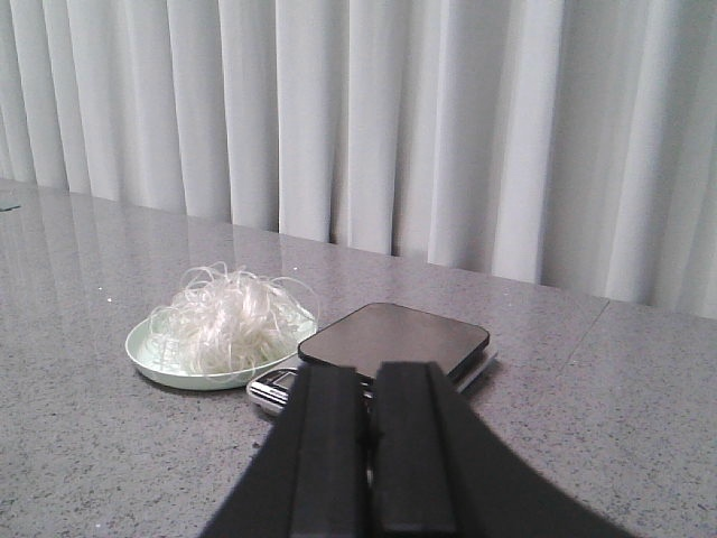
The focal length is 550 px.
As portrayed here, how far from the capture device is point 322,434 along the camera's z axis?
8.5 cm

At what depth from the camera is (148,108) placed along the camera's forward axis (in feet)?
3.689

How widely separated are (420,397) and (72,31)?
129.8cm

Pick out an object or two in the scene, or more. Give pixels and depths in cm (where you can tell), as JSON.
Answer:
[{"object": "vermicelli", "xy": [229, 315], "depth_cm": 49.8}, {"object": "scale", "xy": [394, 337]}]

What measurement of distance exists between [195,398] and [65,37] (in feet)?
3.492

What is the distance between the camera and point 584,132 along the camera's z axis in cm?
70.6

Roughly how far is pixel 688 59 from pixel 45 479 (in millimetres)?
729

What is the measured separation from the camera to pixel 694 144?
2.085 ft

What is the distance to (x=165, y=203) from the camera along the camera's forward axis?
118.5 centimetres

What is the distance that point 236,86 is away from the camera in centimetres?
98.6

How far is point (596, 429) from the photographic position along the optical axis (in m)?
0.435

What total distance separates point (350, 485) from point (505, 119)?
75.0 centimetres

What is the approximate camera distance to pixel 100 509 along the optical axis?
35.1 centimetres

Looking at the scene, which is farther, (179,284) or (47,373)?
(179,284)

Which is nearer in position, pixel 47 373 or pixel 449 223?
pixel 47 373

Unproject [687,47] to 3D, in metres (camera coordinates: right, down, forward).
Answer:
(0.367, -0.230, 0.615)

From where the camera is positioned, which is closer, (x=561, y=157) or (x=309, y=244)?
(x=561, y=157)

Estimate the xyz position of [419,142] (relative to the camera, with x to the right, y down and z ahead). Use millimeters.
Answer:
(98, -171, 834)
